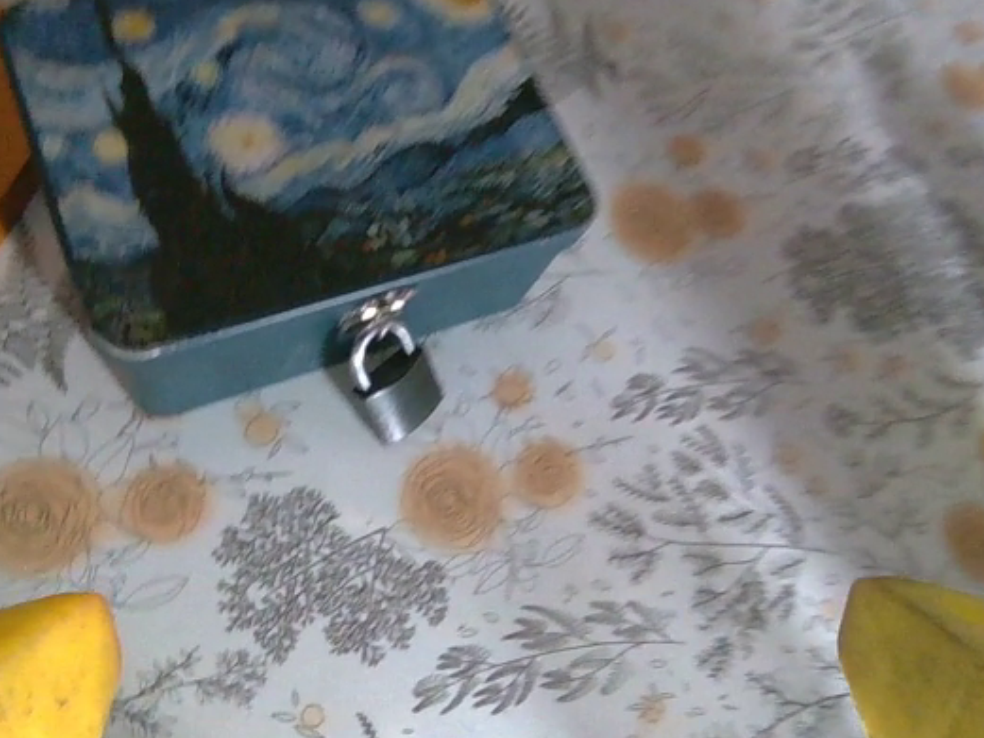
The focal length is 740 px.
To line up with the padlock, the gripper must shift left.
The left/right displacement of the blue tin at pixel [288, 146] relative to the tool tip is 60 mm to the left.
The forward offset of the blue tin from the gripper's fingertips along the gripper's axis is 176 mm.
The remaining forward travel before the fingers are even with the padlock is 170 mm.
